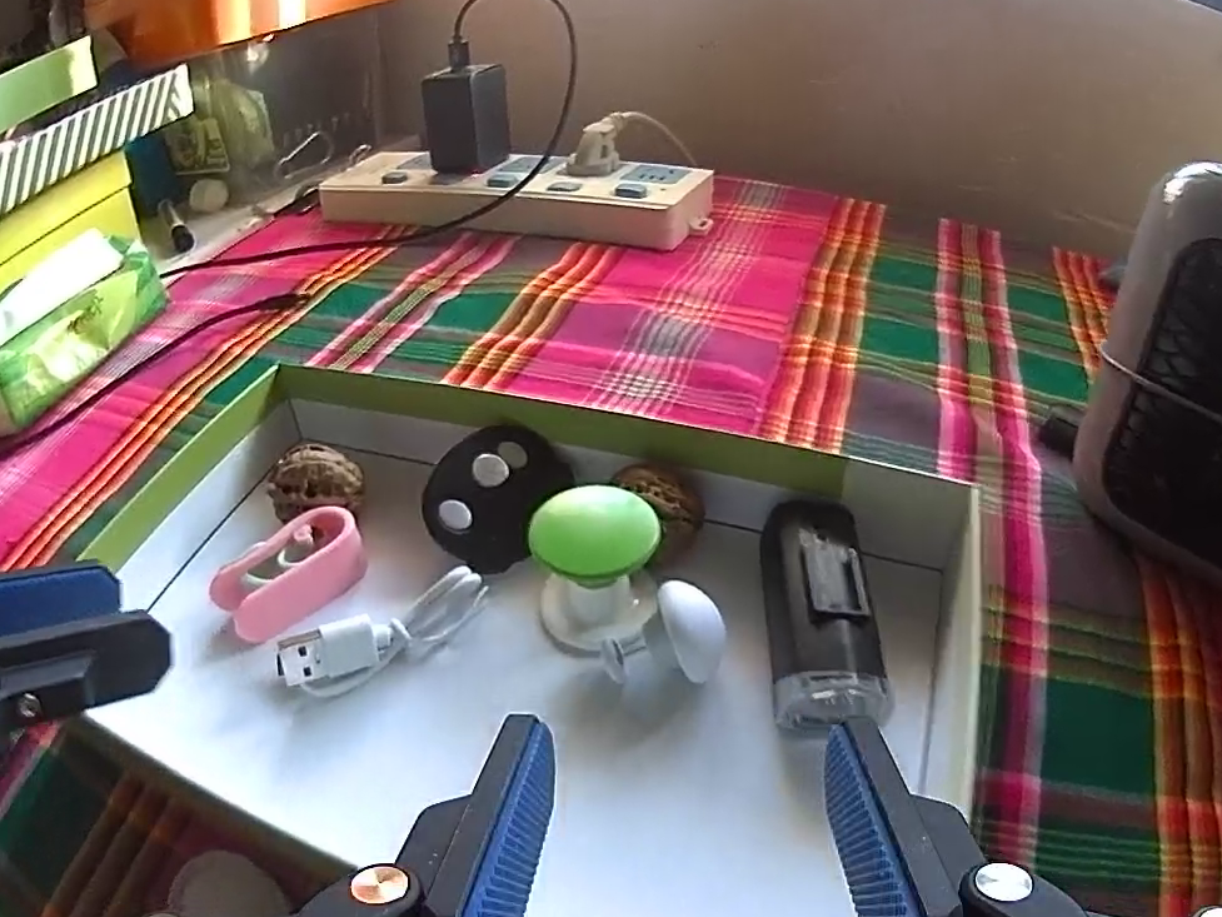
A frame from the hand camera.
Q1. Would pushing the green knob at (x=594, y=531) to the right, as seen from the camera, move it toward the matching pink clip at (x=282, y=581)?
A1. no

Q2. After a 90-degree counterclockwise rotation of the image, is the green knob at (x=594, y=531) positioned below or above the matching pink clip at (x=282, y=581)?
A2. above

